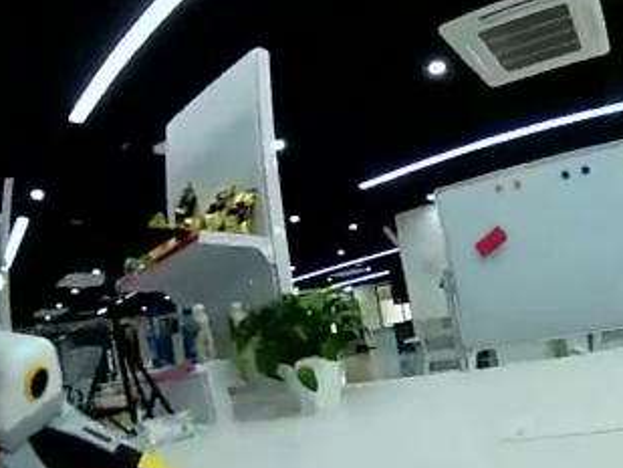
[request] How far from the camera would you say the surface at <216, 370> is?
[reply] about 113 cm
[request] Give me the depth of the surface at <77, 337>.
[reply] about 511 cm
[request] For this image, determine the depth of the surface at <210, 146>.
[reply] about 171 cm
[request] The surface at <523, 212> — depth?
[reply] about 126 cm
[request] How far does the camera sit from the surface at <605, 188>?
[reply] about 108 cm
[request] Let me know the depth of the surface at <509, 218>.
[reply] about 129 cm
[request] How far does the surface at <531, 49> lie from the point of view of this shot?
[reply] about 229 cm
